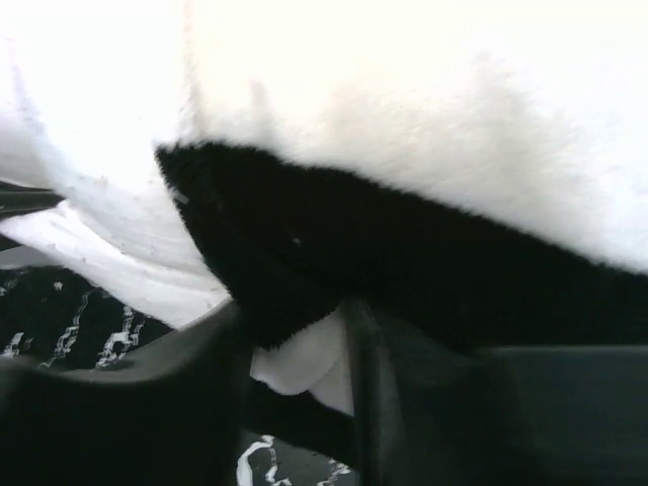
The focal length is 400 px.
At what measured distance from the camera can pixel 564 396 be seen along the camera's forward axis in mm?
38

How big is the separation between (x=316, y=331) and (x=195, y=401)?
1.97 inches

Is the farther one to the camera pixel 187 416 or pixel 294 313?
pixel 294 313

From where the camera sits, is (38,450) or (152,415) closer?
(38,450)

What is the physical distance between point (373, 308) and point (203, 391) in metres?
0.052

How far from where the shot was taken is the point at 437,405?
0.210 feet

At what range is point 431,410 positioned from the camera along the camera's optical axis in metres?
0.068

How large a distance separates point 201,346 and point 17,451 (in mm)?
53

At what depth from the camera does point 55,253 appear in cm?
16.0

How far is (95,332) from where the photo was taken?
0.309 meters

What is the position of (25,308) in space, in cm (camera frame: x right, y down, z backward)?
(-24.9, 5.1, -32.8)

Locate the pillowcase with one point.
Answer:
(405, 263)

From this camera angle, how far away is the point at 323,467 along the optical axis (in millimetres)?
257

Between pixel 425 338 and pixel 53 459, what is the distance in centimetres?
7.2

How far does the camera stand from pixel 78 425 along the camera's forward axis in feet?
0.167

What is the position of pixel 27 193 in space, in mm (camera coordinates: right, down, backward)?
(-123, -22, -163)

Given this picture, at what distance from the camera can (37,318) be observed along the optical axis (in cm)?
32.4
